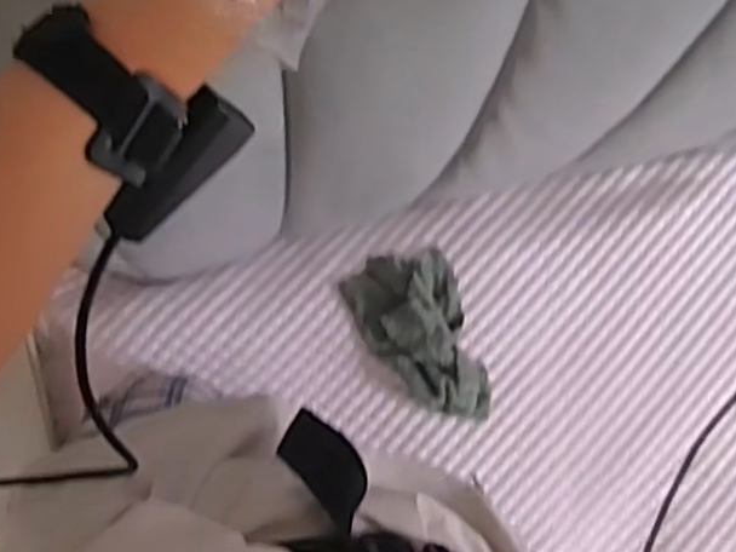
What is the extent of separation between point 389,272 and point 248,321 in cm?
15.8

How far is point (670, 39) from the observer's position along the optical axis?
559mm

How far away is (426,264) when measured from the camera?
924 mm

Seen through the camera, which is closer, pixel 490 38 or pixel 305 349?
pixel 490 38

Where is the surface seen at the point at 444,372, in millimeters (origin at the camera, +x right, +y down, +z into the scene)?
(81, 101, 895)

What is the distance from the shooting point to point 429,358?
89.3cm

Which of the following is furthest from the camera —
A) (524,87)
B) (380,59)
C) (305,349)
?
(305,349)

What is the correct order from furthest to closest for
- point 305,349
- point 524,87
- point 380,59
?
point 305,349 → point 524,87 → point 380,59

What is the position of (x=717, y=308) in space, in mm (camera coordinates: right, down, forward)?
(393, 36, 960)

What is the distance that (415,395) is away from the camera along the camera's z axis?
90.6 cm

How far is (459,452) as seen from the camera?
0.924 m

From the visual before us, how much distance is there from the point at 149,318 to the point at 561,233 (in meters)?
0.460

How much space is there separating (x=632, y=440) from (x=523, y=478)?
0.131 meters

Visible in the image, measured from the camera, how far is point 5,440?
852 mm

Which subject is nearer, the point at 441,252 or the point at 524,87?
the point at 524,87

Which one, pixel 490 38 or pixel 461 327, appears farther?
pixel 461 327

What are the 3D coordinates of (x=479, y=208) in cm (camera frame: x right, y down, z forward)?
(12.7, -7.6, 96.3)

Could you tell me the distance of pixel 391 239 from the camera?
3.101 ft

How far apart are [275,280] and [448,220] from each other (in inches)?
8.06

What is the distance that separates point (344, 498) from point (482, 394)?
531 mm

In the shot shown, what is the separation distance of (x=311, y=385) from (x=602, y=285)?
342mm

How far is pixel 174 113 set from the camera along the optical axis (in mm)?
299

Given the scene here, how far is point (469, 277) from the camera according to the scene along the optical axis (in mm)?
940
